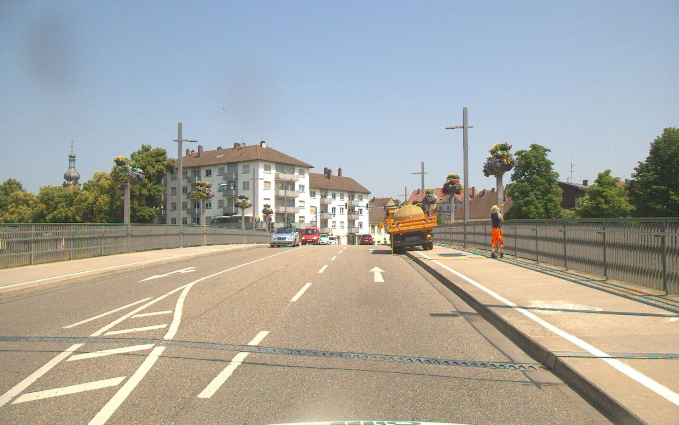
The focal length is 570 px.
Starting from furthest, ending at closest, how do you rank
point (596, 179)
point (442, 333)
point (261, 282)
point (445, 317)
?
point (596, 179), point (261, 282), point (445, 317), point (442, 333)

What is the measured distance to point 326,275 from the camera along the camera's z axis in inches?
628

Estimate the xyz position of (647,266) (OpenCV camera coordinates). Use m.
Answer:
(5.65, 1.03, 10.66)

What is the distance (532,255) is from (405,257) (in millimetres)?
7889

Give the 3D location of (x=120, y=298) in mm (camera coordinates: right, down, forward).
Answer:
(-4626, 1760, 11774)

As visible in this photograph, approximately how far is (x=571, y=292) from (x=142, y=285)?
9845 mm

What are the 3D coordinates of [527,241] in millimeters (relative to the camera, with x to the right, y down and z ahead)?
(5931, 981, 18522)

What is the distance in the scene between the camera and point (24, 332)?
8.10 metres

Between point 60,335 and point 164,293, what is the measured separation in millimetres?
4558

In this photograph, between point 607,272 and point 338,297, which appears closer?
point 338,297

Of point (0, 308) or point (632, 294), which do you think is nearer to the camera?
point (632, 294)

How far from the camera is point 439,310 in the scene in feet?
32.3

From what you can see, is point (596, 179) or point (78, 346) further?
point (596, 179)

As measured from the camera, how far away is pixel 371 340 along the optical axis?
7.48 m

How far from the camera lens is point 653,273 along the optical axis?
1043 centimetres

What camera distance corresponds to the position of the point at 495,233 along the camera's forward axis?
20527mm

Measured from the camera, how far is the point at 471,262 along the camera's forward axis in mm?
18926

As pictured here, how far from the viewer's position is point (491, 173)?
73.4ft

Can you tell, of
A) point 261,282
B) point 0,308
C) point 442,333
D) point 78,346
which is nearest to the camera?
point 78,346

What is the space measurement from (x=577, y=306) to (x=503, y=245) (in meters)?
11.6

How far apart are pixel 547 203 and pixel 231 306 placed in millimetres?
67678

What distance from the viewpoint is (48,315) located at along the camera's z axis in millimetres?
9701

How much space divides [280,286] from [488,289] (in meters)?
4.77
